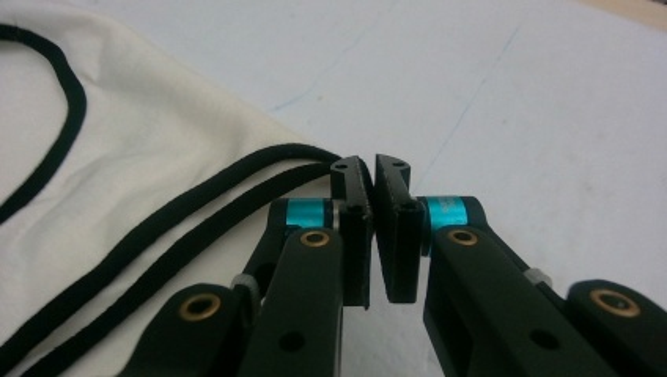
please estimate depth for the spot at (x=491, y=190)
Measure in centimetres. Format: JSON
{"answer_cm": 14.7}
Say the depth of the spot at (x=70, y=32). Measure in centimetres. Format: JSON
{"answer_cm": 19.0}
What is the distance between the camera and the spot at (x=436, y=157) in centimetres? Format: JSON
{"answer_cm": 15.5}
The spot at (x=342, y=40) or the spot at (x=515, y=137): which one is nearer the camera? Format: JSON
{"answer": "spot at (x=515, y=137)"}
